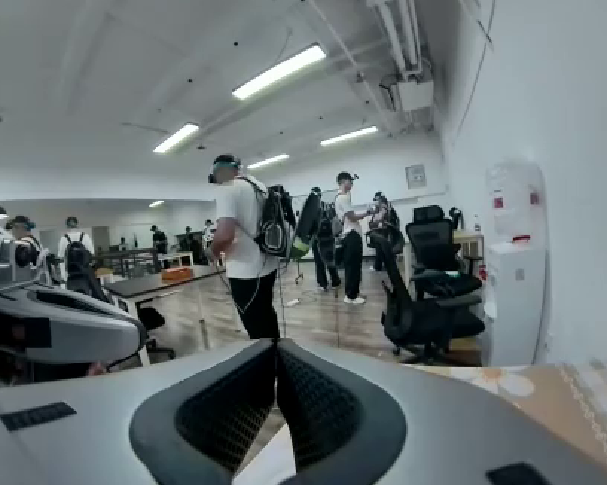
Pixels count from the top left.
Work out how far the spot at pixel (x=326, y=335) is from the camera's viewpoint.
roughly 217 centimetres
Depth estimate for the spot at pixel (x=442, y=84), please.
roughly 248 centimetres
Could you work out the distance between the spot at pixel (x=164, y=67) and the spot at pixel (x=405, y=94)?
roughly 347 centimetres
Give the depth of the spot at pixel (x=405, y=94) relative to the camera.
roughly 268 centimetres
